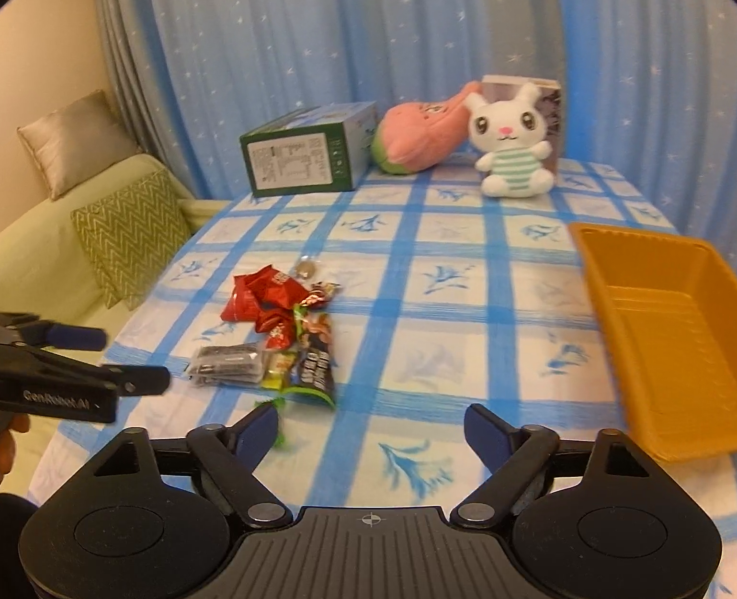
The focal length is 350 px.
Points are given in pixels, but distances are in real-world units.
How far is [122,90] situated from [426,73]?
4.265 ft

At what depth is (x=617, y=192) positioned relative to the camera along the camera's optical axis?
1.753 ft

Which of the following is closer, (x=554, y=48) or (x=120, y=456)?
(x=120, y=456)

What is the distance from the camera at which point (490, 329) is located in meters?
0.33

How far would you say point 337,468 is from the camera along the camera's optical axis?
0.24 metres

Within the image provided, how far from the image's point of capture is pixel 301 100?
35.77 inches

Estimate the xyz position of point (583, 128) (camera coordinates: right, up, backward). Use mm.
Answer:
(492, 406, -654)

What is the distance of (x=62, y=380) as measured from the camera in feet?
0.39

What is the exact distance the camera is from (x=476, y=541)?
0.05m

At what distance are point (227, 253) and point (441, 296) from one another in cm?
32.0

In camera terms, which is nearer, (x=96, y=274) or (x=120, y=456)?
(x=120, y=456)

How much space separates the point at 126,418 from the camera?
0.29 meters

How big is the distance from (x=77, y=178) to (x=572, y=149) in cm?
157.6

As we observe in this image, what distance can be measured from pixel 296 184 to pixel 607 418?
1.937 feet

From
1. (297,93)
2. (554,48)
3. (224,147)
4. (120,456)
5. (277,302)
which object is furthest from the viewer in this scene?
(224,147)

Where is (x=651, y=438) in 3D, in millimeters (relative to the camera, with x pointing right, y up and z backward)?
(167, -79, -151)

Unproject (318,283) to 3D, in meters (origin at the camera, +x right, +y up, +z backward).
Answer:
(-0.054, 0.017, -0.391)

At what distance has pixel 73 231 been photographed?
92.5 cm

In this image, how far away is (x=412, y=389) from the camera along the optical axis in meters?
0.29

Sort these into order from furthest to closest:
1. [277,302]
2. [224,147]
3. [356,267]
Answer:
[224,147] > [356,267] > [277,302]

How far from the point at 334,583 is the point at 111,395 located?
6.39 inches

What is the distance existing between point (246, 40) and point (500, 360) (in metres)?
1.13
